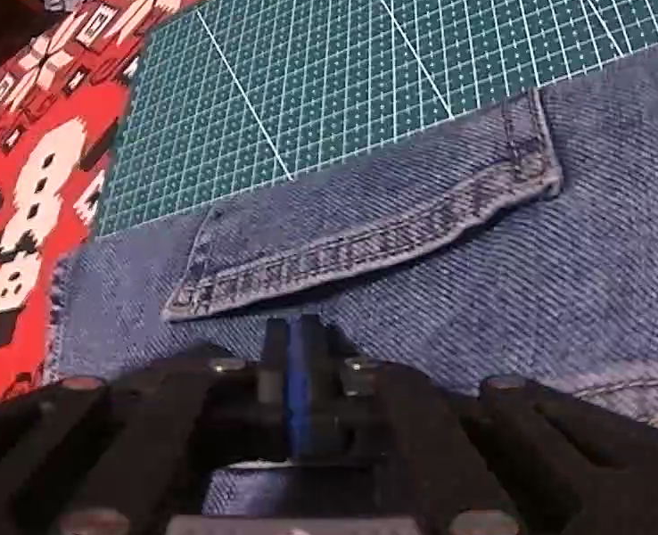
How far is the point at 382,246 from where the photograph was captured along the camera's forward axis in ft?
0.503

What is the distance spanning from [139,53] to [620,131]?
29.9 centimetres

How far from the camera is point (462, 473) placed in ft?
0.227

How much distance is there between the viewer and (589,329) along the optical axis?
0.118 metres

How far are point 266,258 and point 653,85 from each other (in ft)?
0.347

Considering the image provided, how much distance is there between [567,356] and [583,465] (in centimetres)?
5.3

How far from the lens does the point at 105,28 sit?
403 mm

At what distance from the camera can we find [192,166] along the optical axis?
270mm

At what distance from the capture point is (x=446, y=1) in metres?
0.221

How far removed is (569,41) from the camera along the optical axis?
183 mm

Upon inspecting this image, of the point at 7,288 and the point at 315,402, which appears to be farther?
the point at 7,288

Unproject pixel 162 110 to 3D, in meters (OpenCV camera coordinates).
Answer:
(-0.080, -0.075, 0.305)

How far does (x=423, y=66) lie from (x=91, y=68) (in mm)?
256

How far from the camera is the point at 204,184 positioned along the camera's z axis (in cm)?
26.0

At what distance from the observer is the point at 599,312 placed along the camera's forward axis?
0.118 m

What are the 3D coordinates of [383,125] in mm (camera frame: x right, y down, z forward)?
(18, -47, 216)

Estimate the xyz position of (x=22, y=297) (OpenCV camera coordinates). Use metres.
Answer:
(-0.156, 0.019, 0.316)

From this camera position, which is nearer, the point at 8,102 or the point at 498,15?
the point at 498,15

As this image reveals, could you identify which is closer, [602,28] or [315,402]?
[315,402]

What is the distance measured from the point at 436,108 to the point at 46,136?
0.278 meters

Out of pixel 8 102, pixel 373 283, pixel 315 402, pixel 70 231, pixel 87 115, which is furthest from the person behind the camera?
pixel 8 102

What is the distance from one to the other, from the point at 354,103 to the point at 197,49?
122mm

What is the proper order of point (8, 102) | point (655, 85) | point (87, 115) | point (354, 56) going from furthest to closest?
1. point (8, 102)
2. point (87, 115)
3. point (354, 56)
4. point (655, 85)
